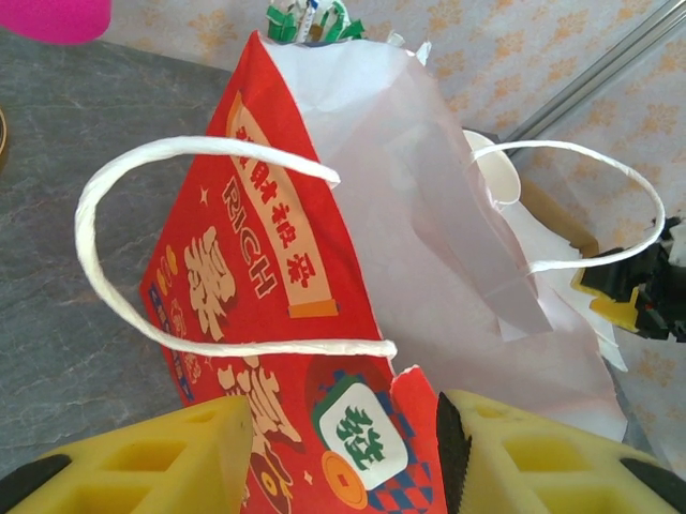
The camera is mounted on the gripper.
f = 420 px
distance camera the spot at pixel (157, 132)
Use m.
approximately 0.451 meters
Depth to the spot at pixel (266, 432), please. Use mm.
approximately 223 millimeters
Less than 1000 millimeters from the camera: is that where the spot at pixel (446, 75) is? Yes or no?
yes
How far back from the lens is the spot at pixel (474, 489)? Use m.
approximately 0.069 meters
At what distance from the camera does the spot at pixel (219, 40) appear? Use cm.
approximately 52.8 centimeters
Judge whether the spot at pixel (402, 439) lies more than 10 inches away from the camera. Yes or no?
no
